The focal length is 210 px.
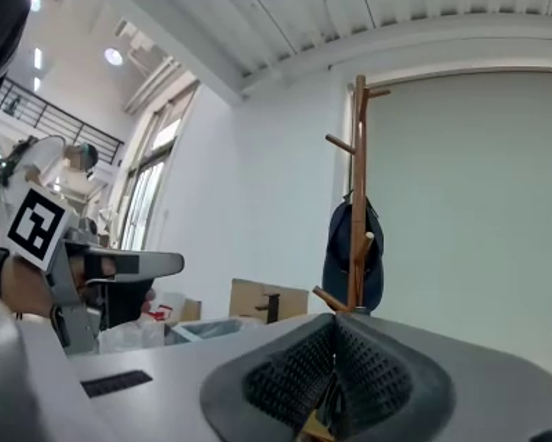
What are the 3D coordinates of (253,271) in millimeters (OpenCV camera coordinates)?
(-169, 361, 1525)

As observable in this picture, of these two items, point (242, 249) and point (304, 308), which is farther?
point (242, 249)

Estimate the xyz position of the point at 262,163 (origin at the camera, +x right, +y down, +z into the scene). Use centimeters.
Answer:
(-12.1, -48.2, 175.9)

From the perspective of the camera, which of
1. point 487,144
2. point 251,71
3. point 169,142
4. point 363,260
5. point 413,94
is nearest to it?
point 363,260

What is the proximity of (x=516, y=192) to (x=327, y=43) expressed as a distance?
2018 millimetres

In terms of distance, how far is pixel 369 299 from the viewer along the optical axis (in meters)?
0.422

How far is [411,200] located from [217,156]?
1.948 metres

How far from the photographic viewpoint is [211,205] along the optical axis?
6.703ft

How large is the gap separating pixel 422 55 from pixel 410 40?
166 millimetres

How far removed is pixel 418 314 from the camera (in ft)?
3.104

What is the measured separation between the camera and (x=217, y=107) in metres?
2.650

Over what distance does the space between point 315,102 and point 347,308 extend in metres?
1.695

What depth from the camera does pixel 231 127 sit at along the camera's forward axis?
2248 mm

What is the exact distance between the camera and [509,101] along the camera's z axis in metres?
0.750

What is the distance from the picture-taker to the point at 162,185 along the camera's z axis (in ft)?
9.782

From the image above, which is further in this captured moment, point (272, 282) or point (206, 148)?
point (206, 148)

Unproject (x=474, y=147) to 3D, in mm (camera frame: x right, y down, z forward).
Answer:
(1257, -480, 910)

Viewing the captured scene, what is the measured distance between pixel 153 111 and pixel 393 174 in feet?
23.756

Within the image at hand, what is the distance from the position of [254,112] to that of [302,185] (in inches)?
46.00

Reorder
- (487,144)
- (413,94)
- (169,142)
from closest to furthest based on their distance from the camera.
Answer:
(487,144) < (413,94) < (169,142)

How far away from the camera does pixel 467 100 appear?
0.972 m

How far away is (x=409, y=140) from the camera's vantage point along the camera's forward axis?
1.208m
